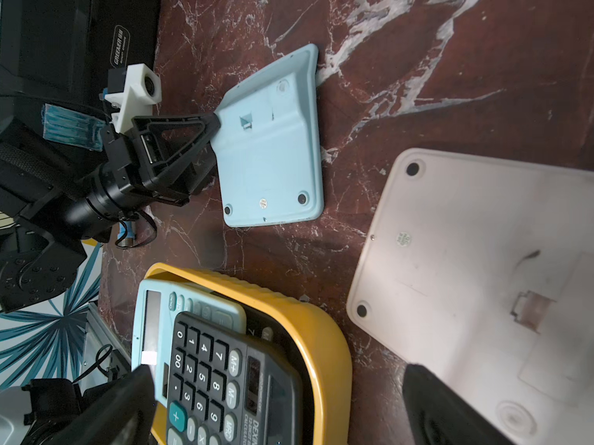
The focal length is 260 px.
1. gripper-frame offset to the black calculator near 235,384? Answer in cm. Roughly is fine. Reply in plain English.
The end effector reaches the black calculator near 235,384 with its fingertips after moving 3 cm left, 9 cm down and 6 cm forward.
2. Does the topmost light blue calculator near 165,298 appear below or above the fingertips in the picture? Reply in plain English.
The topmost light blue calculator near 165,298 appears above the fingertips in the picture.
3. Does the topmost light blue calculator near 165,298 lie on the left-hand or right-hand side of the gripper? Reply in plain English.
The topmost light blue calculator near 165,298 is positioned to the gripper's left.
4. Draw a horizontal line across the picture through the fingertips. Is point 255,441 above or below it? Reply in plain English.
Point 255,441 appears below the fingertips in the picture.
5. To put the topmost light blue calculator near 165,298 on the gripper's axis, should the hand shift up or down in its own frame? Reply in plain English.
In the gripper frame, pointing straight at the topmost light blue calculator near 165,298 requires the gripper to move down.
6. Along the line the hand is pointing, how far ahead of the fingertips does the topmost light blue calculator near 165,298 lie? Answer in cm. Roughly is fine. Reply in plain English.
The along-axis distance from the fingertips to the topmost light blue calculator near 165,298 works out to 15 cm.
